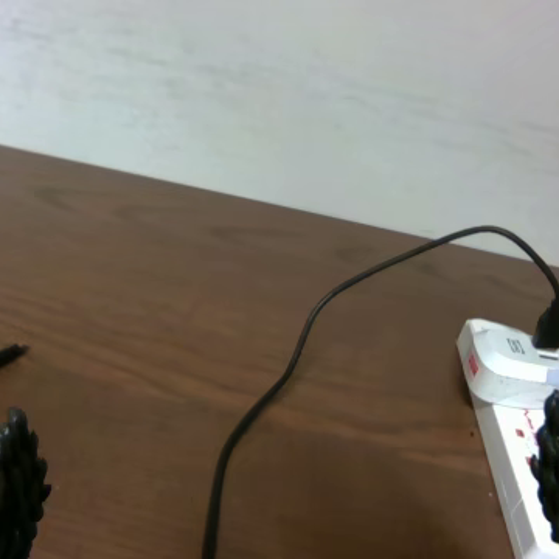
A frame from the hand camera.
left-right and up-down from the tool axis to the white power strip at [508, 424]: 14.6 centimetres right, 14.8 centimetres down
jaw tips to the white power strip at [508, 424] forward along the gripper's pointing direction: 18.2 centimetres
